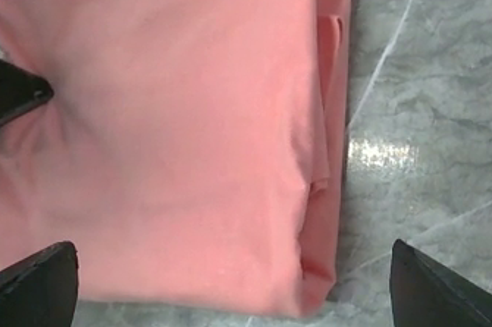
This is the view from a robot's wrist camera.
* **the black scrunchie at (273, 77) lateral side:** not in the image
